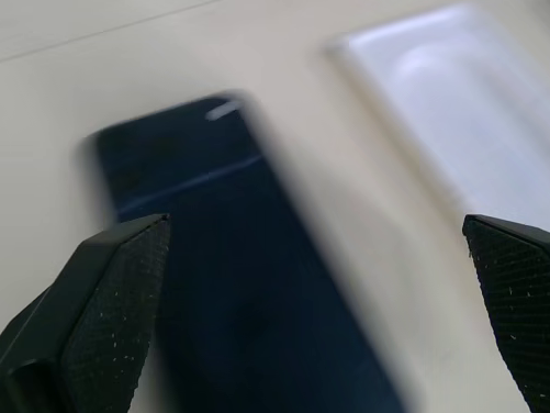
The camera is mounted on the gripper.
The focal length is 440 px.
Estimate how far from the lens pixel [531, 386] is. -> Approximately 76 mm.
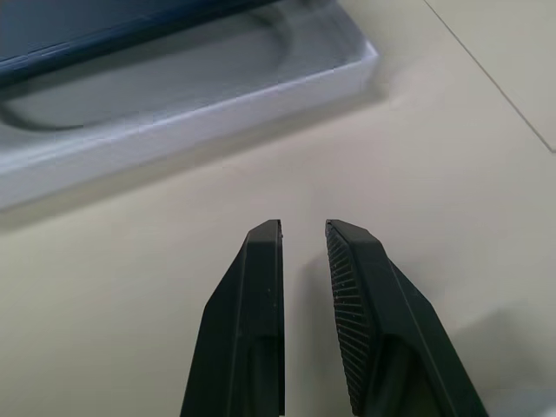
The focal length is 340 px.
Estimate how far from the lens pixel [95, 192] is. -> Approximately 127 mm.
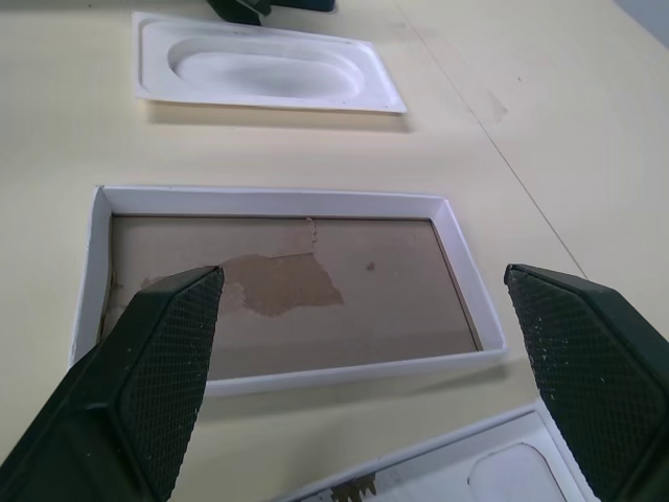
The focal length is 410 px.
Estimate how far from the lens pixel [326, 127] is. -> Approximately 281 mm.
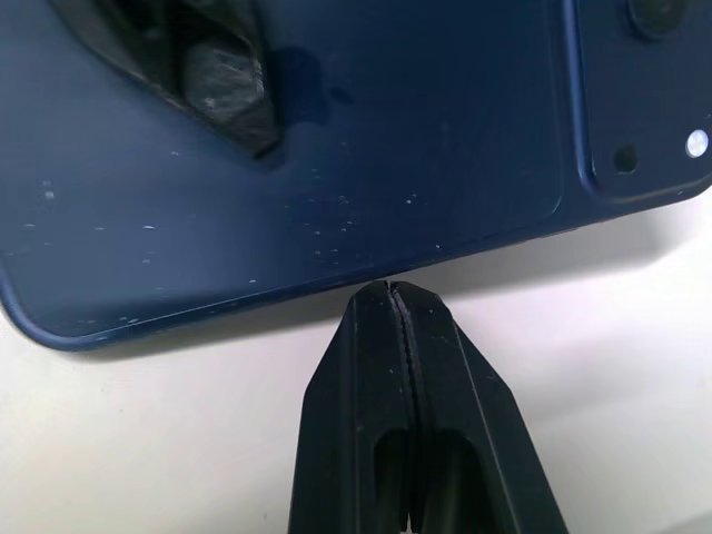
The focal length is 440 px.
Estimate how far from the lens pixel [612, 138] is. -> Approximately 103 mm.
